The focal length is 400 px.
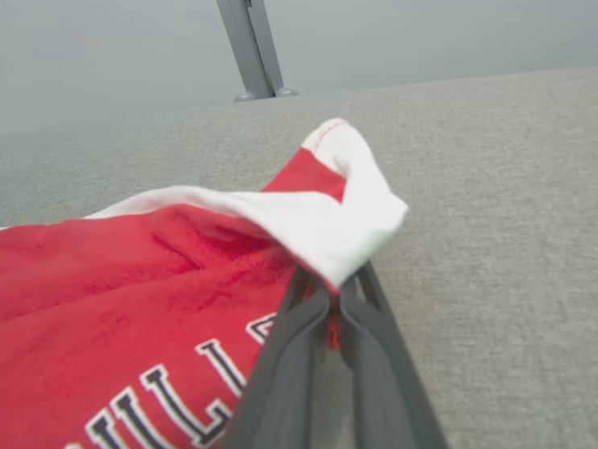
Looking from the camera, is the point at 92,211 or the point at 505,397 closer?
the point at 505,397

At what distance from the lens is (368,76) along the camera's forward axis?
0.577 meters

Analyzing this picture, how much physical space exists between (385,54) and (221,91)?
0.262 metres

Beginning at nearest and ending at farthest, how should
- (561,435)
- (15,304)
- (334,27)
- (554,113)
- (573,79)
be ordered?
(561,435)
(15,304)
(554,113)
(573,79)
(334,27)

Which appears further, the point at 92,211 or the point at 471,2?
the point at 471,2

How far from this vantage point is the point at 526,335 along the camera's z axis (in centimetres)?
12.4

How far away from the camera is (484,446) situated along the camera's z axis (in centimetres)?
10.5

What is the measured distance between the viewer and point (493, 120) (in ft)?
0.738

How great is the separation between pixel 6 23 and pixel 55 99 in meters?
0.126

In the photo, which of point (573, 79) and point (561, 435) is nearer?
point (561, 435)

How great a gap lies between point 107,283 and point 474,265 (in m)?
0.138

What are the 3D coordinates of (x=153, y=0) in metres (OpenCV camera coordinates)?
(-0.201, -0.311, 0.558)

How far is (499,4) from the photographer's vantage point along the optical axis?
1.551ft

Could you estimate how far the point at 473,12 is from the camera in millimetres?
485

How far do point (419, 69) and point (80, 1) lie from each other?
0.493 meters

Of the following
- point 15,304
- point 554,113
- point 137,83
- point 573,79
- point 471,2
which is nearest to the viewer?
point 15,304

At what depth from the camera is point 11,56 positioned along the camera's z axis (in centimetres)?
65.9

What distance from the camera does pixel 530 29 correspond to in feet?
1.584

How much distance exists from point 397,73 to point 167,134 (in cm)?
39.2

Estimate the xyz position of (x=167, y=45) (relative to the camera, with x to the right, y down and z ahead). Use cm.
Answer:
(-19.6, -26.7, 60.0)

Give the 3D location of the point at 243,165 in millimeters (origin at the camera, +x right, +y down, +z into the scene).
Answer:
(-33, -35, 235)

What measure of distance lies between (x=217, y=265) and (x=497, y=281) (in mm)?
104

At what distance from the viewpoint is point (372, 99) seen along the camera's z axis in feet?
0.915
